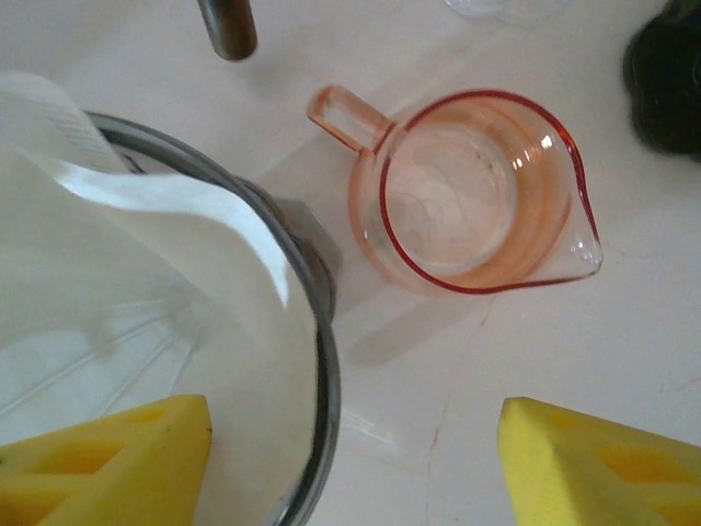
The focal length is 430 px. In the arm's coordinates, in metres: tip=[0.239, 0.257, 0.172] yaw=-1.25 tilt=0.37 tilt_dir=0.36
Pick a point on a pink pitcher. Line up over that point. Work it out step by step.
Pink pitcher: at (478, 198)
Going straight down, the gripper lands at: (357, 295)
Error right in the picture ≈ 0.067 m
Error up in the picture ≈ 0.056 m
Picture right, in the arm's axes = (cos(yaw), sin(yaw)) = (cos(-1.25), sin(-1.25)) = (0.315, -0.949)
Picture up, in the arm's axes = (-sin(yaw), cos(yaw)) = (0.949, 0.315)
Move = error right × picture right + error up × picture up = 0.067 × (0.315, -0.949) + 0.056 × (0.949, 0.315) = (0.074, -0.046) m
Target = tip + move = (0.239, 0.257) + (0.074, -0.046) = (0.313, 0.211) m
Distance to move = √(0.074² + (-0.046)²) = 0.087 m
Lined up already (within 0.02 m)? 0.087 ≥ 0.02, so no
